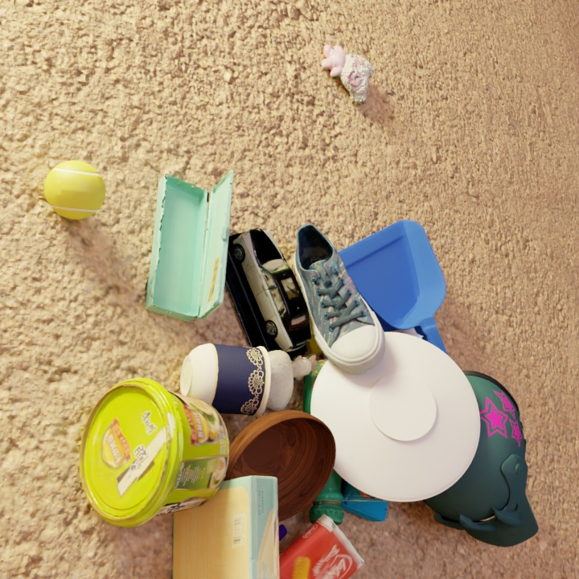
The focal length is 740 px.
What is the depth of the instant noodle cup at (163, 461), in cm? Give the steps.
Edges: (80, 452), (229, 452)
Actual size ≈ 15.4 cm
Apparent size = 229 - 80 = 149 px
Depth = focal length * actual size / apparent size = 740 * 15.4 / 149 = 76.5 cm
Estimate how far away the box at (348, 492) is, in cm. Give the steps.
Edges: (398, 330), (361, 518)
Actual size ≈ 26.7 cm
Apparent size = sqrt((398 - 361)^2 + (518 - 330)^2) = 192 px
Depth = focal length * actual size / apparent size = 740 * 26.7 / 192 = 102.9 cm
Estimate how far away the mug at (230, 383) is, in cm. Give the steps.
Edges: (180, 379), (269, 379)
Actual size ≈ 10.7 cm
Apparent size = 269 - 180 = 89 px
Depth = focal length * actual size / apparent size = 740 * 10.7 / 89 = 89.0 cm
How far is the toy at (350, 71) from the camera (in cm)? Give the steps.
Edges: (323, 47), (366, 95)
Actual size ≈ 11.4 cm
Apparent size = sqrt((366 - 323)^2 + (95 - 47)^2) = 64 px
Depth = focal length * actual size / apparent size = 740 * 11.4 / 64 = 131.8 cm
